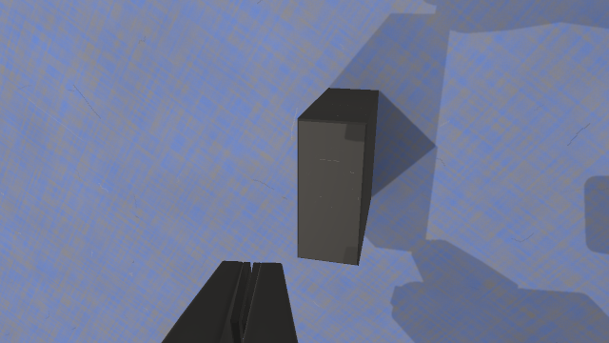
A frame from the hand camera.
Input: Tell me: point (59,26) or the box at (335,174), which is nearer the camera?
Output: The box at (335,174)
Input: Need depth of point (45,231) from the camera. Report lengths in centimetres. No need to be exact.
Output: 32 cm
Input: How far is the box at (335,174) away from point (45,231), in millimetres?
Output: 265 mm
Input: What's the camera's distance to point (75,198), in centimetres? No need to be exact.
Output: 30 cm
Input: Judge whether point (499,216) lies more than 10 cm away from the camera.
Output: Yes
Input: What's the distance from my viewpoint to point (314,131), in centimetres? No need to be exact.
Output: 17 cm
